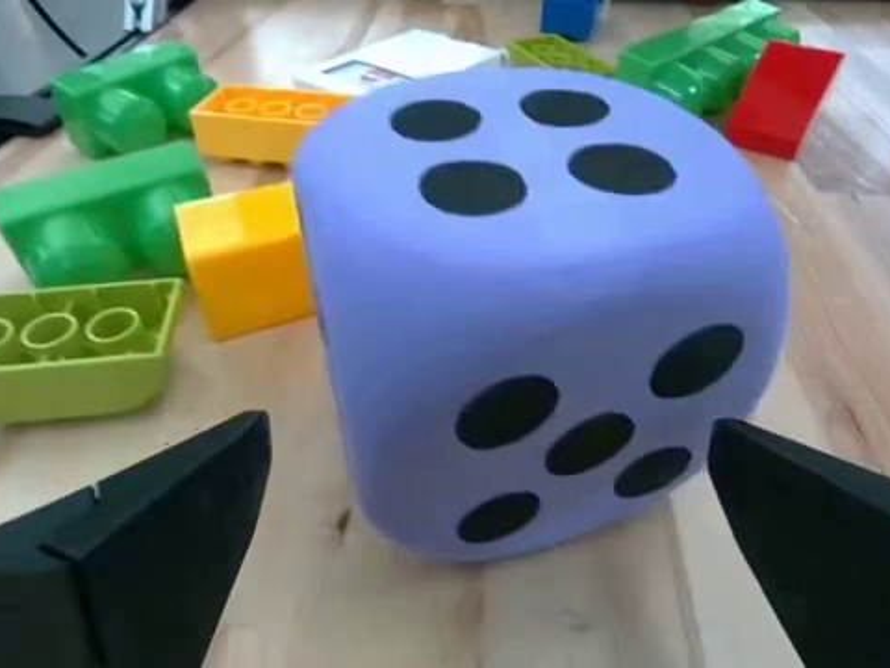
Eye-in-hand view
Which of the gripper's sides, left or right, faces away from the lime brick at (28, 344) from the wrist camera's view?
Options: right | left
right
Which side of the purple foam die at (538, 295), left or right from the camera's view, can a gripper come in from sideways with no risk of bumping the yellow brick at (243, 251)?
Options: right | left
right
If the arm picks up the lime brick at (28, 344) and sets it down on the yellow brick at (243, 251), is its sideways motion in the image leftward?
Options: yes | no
no
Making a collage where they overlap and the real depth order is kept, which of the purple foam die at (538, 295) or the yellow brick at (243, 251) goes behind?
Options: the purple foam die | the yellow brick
the yellow brick
